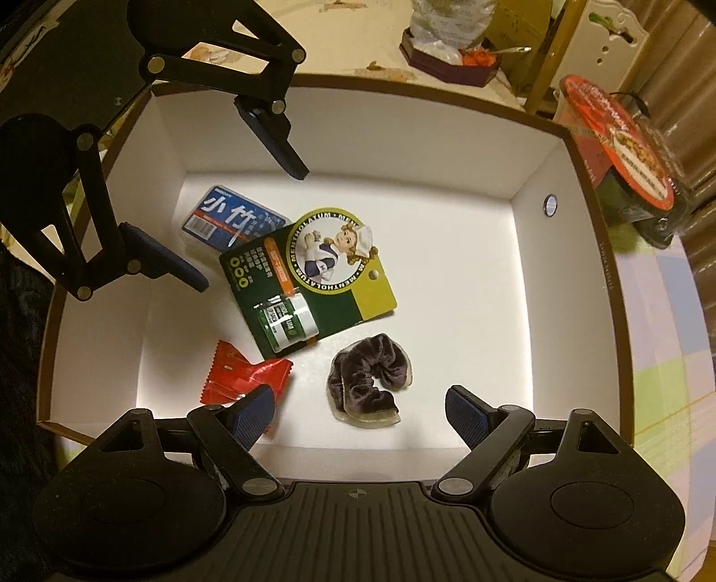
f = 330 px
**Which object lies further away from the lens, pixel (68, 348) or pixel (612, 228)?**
pixel (612, 228)

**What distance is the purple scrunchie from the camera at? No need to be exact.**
22 cm

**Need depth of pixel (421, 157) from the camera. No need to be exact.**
26 cm

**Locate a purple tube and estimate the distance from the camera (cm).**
not in view

